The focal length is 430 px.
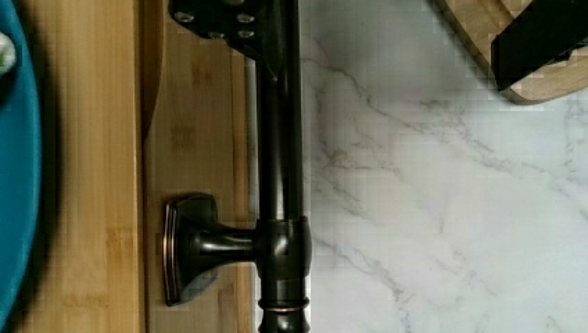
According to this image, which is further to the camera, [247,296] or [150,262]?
[247,296]

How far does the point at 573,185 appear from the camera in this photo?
0.251 m

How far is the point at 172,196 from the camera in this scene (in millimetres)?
204

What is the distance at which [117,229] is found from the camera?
0.575 feet

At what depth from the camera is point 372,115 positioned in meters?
0.281

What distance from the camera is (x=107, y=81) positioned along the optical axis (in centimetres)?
17.6

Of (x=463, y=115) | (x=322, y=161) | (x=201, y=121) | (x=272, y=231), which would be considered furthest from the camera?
(x=322, y=161)

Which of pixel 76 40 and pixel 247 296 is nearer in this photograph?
pixel 76 40

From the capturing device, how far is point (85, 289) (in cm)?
18.0

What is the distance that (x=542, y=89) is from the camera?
242mm

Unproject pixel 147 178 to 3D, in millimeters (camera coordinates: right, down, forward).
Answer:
(-65, 7, 184)

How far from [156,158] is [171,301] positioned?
2.63 inches

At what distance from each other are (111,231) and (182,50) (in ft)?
0.316

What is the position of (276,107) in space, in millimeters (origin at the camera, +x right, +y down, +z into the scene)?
(-11, -26, 202)

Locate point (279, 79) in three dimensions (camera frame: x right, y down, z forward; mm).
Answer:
(-10, -39, 202)

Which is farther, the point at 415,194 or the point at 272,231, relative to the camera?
the point at 415,194

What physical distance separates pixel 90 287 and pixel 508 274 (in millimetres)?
229

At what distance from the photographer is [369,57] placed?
281mm

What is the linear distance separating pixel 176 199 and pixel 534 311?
0.218 meters

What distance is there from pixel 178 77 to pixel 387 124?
0.445 ft

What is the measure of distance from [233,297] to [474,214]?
0.161 m

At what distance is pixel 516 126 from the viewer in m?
0.259

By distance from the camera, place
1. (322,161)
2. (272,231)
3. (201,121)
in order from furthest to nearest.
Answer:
(322,161)
(201,121)
(272,231)
